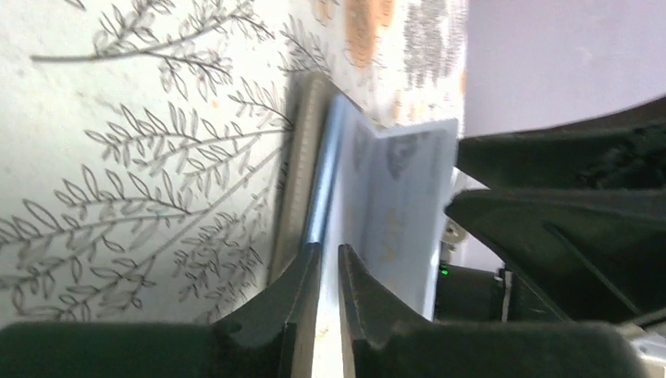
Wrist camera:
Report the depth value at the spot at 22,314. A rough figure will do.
That's 7cm.
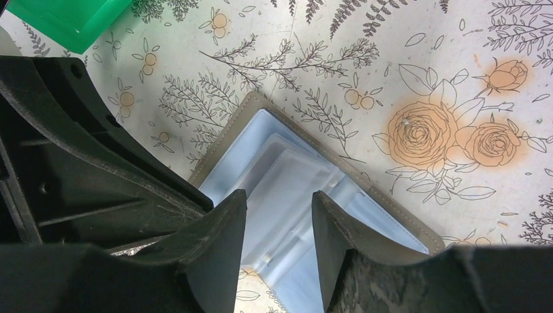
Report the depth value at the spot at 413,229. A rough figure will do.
That's 19cm.
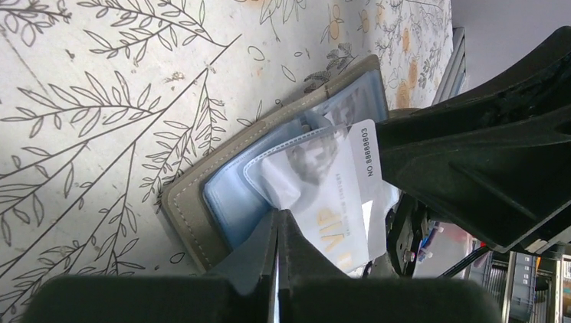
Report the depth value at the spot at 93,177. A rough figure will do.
That's 9cm.
